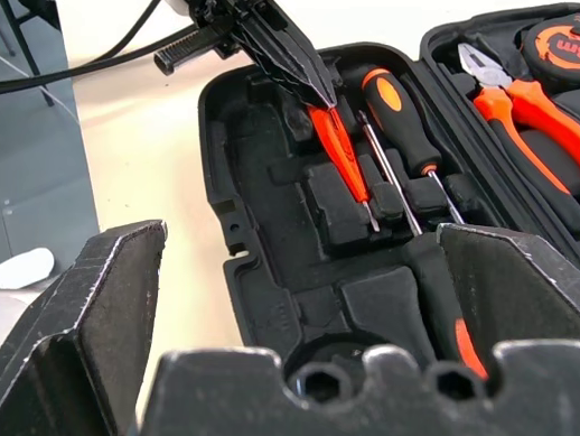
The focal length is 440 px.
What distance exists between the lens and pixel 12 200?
1.240 meters

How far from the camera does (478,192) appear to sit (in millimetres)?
234

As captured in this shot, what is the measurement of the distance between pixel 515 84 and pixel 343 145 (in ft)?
0.374

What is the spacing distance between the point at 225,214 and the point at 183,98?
0.134 m

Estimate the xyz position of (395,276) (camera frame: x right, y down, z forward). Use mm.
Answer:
(48, 27, 206)

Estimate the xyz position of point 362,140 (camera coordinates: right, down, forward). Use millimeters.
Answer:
(43, -46, 267)

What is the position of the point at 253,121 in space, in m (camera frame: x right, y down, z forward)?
(-0.024, -0.063, 0.288)

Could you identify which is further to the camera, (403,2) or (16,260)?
(16,260)

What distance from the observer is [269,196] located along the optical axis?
25.7 cm

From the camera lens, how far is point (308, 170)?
246 millimetres

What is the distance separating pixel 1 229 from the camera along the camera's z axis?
46.57 inches

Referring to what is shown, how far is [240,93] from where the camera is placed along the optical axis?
0.289m

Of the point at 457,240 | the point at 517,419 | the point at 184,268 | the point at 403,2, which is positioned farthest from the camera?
the point at 403,2

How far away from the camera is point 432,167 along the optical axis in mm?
247

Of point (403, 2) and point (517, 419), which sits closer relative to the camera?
point (517, 419)

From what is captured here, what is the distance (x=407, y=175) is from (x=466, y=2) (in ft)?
0.710

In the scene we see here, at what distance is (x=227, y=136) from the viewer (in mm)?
271

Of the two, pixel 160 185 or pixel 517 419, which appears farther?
pixel 160 185

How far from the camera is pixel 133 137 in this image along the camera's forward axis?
29.9cm

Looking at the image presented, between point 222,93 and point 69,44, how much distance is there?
0.175 m

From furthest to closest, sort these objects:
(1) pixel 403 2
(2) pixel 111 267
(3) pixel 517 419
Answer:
(1) pixel 403 2 → (2) pixel 111 267 → (3) pixel 517 419
